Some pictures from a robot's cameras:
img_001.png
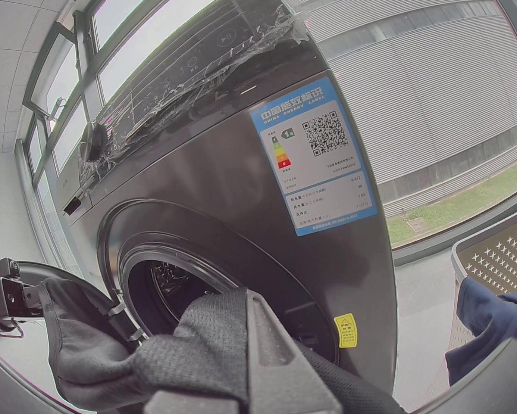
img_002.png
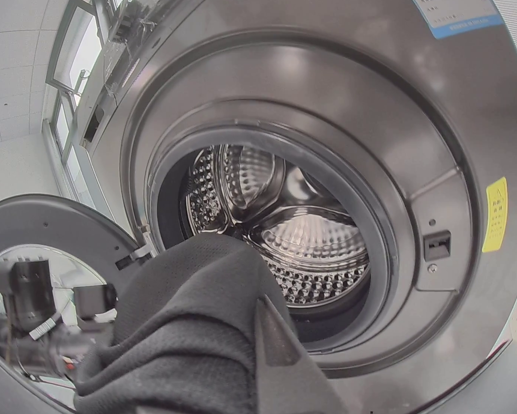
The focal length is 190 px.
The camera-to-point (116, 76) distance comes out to 17.0 cm.
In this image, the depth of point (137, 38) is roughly 13.4 cm.
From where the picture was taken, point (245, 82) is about 13.2 cm away.
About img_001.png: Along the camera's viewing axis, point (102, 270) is 32.5 cm out.
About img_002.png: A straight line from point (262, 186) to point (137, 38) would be 41.0 cm long.
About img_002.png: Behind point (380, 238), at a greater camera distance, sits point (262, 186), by 36.5 cm.
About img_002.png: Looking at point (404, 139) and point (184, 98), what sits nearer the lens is point (404, 139).
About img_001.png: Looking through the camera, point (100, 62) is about 101.8 cm away.
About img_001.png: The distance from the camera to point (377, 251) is 14.5 cm.
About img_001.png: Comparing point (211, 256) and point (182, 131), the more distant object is point (211, 256).
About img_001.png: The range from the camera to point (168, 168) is 18.1 cm.
